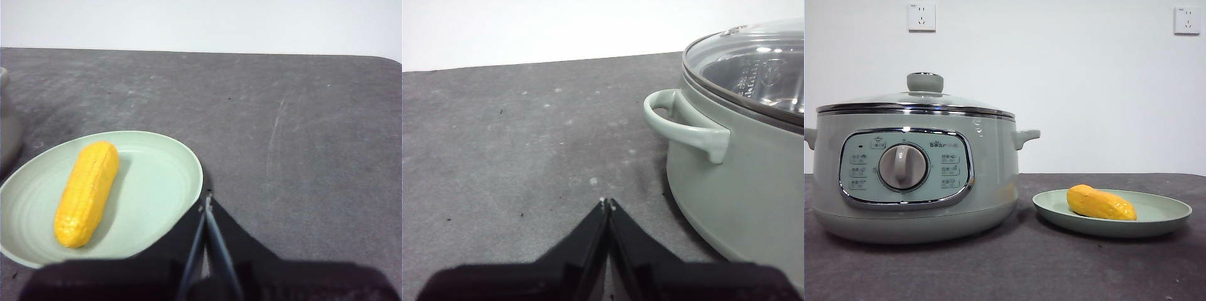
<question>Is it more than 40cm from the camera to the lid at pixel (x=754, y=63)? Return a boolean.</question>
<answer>False</answer>
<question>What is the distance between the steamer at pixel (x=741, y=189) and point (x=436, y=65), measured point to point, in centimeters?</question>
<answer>About 77.9cm</answer>
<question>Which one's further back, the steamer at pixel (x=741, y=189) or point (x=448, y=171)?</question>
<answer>Point (x=448, y=171)</answer>
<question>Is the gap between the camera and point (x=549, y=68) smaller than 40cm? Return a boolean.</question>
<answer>False</answer>
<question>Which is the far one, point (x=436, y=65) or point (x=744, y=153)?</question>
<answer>Point (x=436, y=65)</answer>
